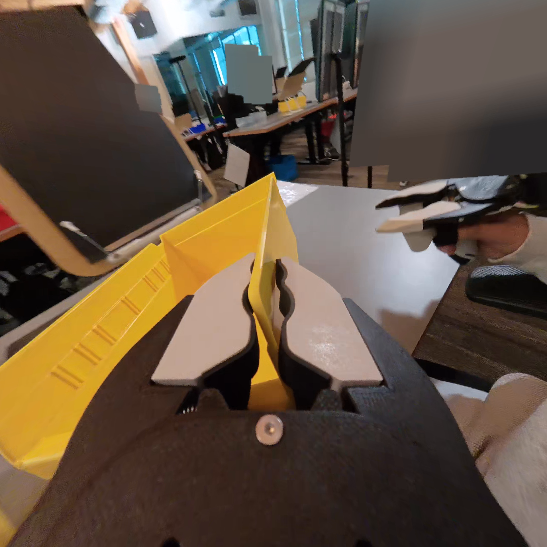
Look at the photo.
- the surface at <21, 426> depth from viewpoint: 6.2 inches
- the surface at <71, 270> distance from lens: 16.1 inches
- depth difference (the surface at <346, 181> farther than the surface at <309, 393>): 50.4 inches
